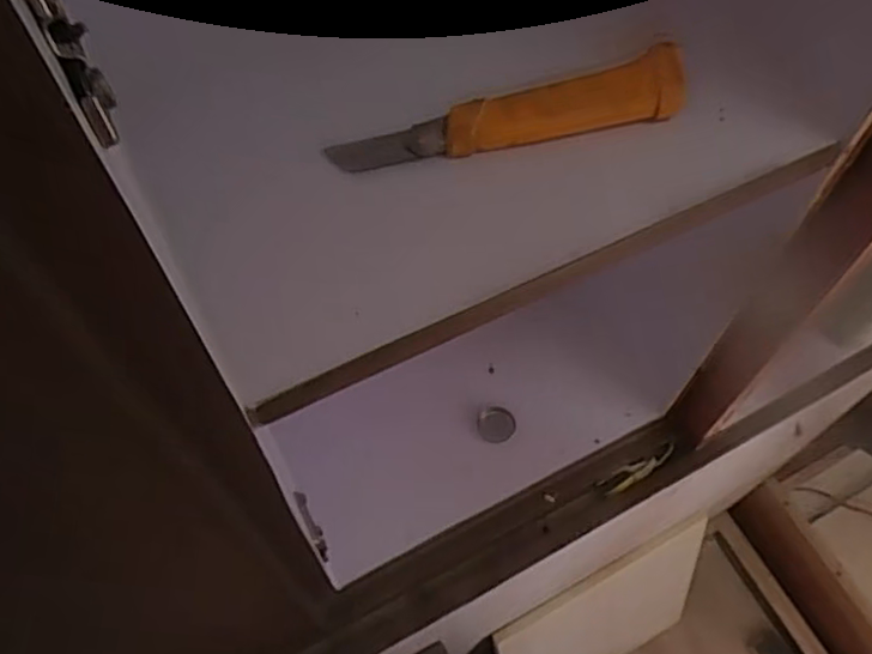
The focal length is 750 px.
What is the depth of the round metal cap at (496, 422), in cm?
68.2
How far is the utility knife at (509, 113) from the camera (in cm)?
37.2
